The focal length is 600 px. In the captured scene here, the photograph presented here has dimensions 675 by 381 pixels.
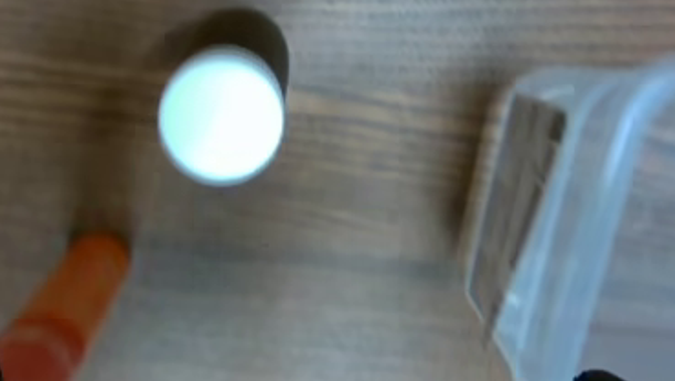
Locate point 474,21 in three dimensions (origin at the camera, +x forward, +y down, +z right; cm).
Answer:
(24.4, -6.8, 5.5)

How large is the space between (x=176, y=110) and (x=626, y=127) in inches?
4.50

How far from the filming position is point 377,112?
24.9 cm

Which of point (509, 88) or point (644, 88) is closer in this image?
point (644, 88)

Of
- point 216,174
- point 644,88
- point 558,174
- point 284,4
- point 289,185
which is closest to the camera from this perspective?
point 216,174

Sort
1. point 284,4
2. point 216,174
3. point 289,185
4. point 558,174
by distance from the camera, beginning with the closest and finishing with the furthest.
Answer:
1. point 216,174
2. point 558,174
3. point 284,4
4. point 289,185

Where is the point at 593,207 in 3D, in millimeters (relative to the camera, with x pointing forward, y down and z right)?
(167, 5, 69)

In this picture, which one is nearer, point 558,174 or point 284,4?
point 558,174

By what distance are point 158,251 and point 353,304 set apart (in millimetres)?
90

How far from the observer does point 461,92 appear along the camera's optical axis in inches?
9.90

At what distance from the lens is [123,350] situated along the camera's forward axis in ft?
0.86

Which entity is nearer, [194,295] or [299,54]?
[299,54]

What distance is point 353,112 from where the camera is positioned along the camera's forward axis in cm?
24.8

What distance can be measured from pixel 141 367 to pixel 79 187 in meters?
0.09

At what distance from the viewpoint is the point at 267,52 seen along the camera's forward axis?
9.29 inches

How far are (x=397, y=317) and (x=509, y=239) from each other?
0.08 metres

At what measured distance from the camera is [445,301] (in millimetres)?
277

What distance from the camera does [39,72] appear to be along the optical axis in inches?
8.93

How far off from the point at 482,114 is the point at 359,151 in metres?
0.05

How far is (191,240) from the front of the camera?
25.3cm

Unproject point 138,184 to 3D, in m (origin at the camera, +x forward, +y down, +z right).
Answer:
(0.244, -0.003, -0.084)

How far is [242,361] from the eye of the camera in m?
0.27

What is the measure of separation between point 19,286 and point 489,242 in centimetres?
20.2
